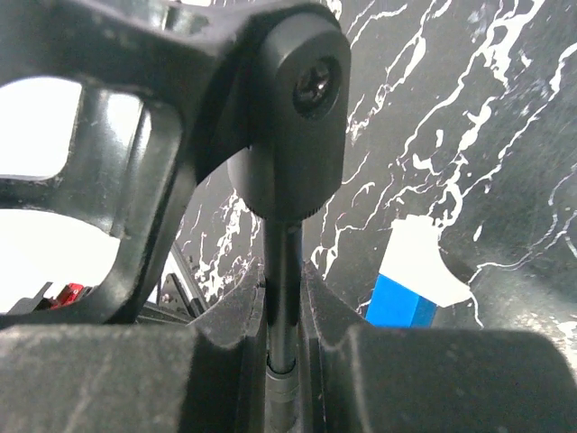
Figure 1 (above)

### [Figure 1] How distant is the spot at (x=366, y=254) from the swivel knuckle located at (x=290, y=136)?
9.0 inches

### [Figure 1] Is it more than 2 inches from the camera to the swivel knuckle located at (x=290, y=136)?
yes

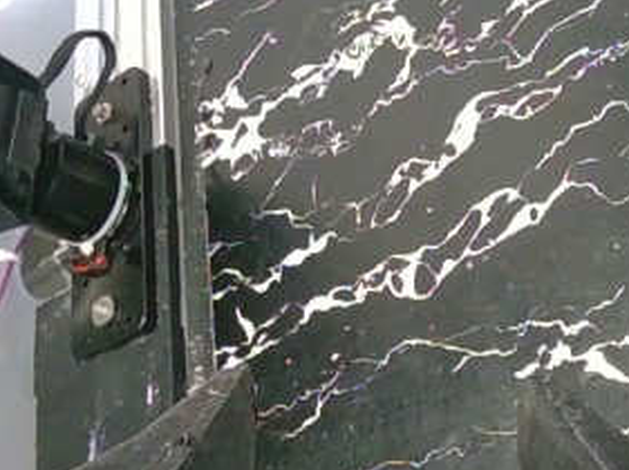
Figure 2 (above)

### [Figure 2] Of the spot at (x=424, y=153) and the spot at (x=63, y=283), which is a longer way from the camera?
the spot at (x=63, y=283)

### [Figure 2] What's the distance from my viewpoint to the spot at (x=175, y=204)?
21.9 inches

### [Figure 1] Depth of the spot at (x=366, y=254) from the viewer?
11.3 inches

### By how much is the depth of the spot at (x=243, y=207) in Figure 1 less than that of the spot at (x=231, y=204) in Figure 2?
4.3 inches

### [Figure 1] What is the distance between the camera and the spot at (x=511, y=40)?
8.3 inches

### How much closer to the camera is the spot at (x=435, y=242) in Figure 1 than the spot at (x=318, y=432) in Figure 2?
7.3 inches

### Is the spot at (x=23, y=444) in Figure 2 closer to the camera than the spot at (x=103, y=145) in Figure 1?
no

